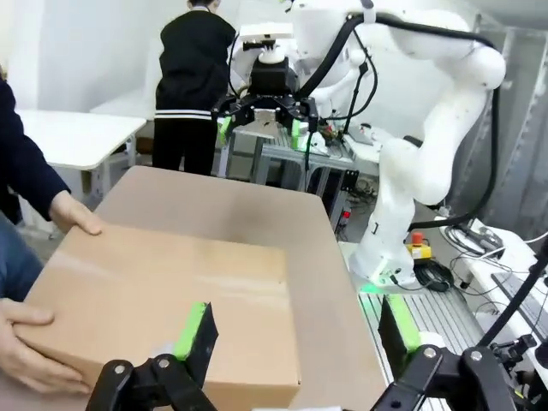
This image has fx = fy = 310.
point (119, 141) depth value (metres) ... 1.04
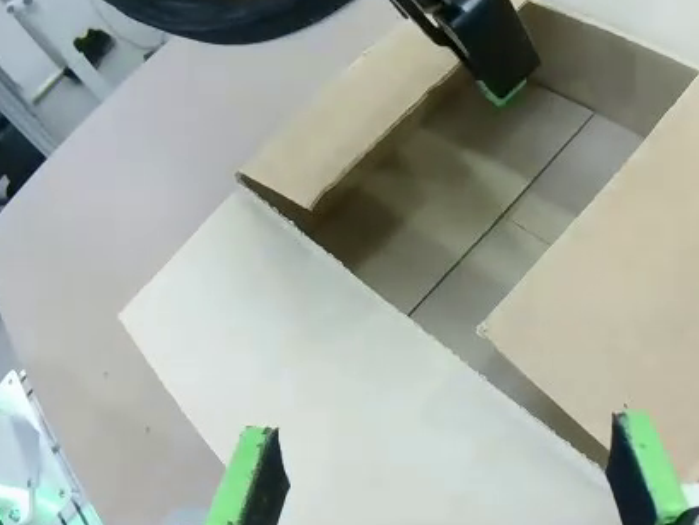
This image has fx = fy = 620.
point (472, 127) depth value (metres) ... 0.50
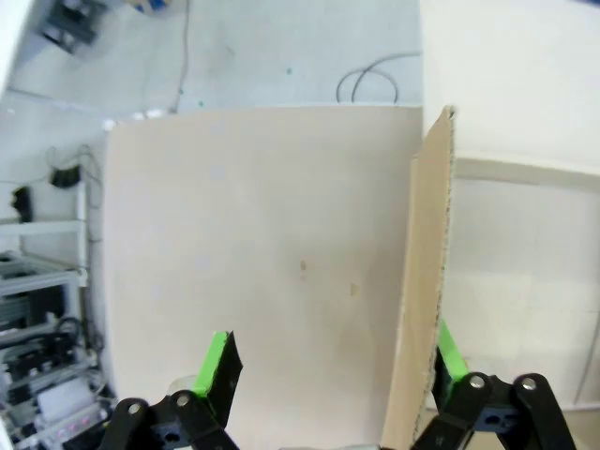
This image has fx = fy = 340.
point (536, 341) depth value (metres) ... 0.28
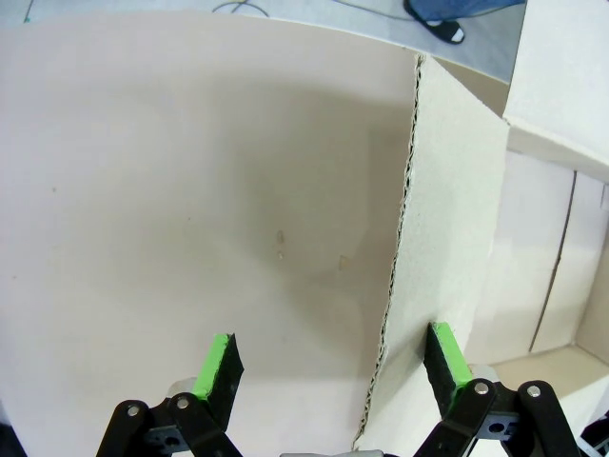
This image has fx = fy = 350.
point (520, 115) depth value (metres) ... 0.18
